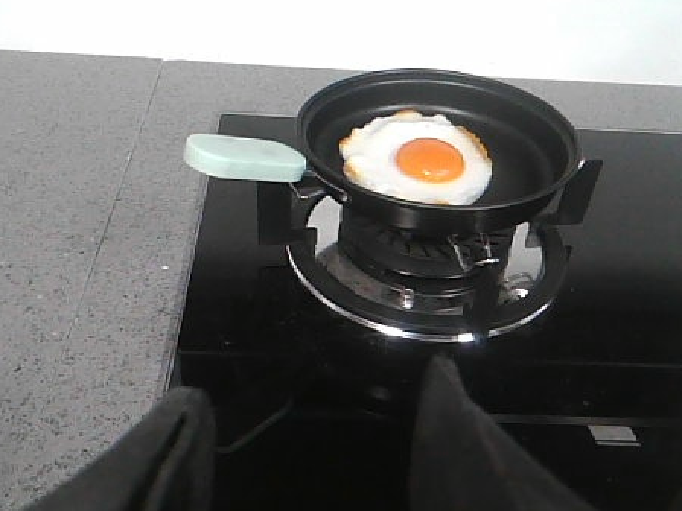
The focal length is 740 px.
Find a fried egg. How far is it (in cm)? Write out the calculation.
Position in the image: (413, 157)
Opposite edges: (340, 143), (491, 168)
Size in the image = sqrt((491 - 340)^2 + (168 - 143)^2) = 153 px
True size: about 9.1 cm
Depth = focal length * true size / size in the image = 740 * 9.1 / 153 = 44.0 cm
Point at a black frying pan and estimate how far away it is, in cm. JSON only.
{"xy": [532, 145], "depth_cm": 46.0}
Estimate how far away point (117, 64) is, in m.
0.678
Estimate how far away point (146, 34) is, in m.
0.678
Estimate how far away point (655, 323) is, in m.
0.447
